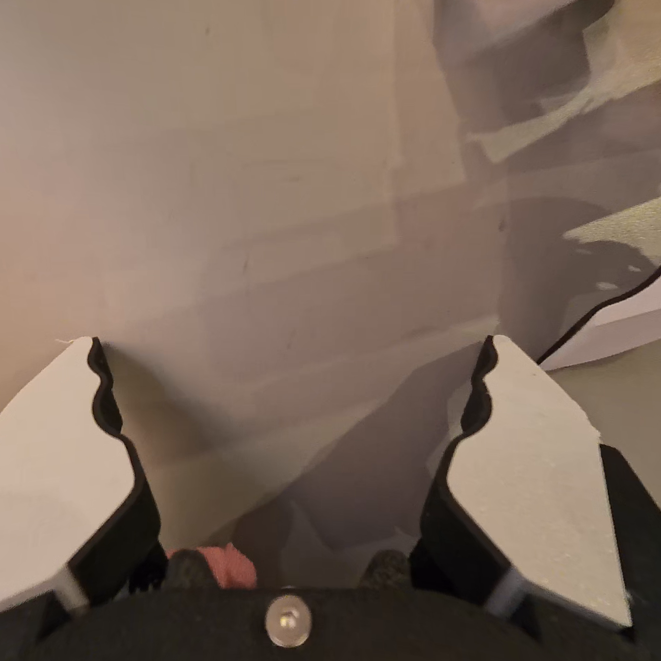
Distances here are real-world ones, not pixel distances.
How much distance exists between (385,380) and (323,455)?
1.34 inches

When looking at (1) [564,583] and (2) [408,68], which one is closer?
(1) [564,583]

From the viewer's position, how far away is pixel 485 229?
149mm

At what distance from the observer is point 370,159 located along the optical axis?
5.86 inches

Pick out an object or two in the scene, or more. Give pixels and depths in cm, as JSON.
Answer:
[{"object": "pale tabletop", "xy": [131, 144], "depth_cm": 14.0}]

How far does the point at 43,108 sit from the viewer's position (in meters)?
0.139

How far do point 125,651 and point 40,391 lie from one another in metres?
0.068

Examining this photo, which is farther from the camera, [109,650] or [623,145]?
[623,145]

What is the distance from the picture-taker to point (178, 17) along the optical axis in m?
0.150

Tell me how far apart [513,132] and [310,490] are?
150 millimetres

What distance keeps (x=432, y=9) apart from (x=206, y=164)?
0.346 ft

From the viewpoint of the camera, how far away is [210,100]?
5.75 inches

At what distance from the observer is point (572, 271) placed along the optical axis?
15.0cm

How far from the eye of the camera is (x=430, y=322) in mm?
142

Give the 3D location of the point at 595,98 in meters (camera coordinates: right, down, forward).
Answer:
(0.097, -0.085, 0.161)

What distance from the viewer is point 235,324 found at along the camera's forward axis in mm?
135

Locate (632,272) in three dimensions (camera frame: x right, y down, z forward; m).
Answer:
(0.106, -0.020, 0.152)
